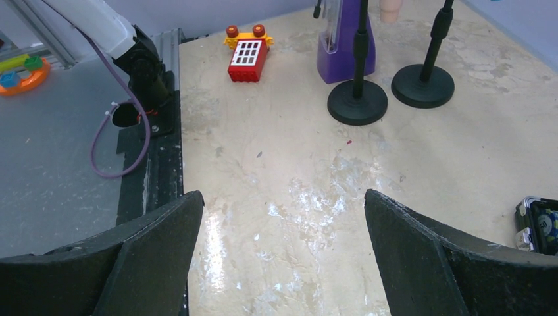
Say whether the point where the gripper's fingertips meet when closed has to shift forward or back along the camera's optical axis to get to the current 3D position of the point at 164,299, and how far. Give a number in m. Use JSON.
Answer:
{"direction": "back", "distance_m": 0.044}

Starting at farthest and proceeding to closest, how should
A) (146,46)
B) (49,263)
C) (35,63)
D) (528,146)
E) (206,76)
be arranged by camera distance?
(35,63), (206,76), (146,46), (528,146), (49,263)

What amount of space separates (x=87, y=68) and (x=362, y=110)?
28.06 inches

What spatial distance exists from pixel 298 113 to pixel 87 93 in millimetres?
519

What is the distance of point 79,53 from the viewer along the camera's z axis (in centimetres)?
77.1

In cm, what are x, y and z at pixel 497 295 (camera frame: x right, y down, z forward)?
(4.1, 2.5, 5.4)

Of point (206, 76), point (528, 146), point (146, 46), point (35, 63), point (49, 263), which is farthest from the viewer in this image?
point (35, 63)

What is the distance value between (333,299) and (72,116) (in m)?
0.67

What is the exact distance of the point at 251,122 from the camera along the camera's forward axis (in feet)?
1.82

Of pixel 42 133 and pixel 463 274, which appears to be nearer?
pixel 463 274

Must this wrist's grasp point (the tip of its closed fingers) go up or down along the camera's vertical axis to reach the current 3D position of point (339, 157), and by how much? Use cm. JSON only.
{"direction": "up", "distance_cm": 3.4}

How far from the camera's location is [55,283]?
57mm

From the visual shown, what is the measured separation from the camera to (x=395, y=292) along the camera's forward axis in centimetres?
10.6

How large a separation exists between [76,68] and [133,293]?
0.88 meters

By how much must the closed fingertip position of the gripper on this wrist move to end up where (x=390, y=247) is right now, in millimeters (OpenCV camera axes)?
(43, 7, -38)

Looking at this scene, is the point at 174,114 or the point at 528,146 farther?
the point at 174,114

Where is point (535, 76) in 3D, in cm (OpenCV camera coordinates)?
(46.2, -15.6, 51.9)

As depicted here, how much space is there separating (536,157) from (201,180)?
53.3 cm

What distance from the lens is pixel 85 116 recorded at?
62.9 cm

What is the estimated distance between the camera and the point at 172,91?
2.073 feet

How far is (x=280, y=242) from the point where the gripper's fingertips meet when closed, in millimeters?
278

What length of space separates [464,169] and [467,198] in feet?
0.16

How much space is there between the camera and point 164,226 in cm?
10.4

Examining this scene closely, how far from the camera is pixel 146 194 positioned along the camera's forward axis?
48.5 centimetres

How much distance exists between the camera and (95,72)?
723mm

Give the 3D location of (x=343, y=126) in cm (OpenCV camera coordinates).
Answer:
(10.6, -6.3, 51.6)

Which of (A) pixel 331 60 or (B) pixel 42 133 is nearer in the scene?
(A) pixel 331 60
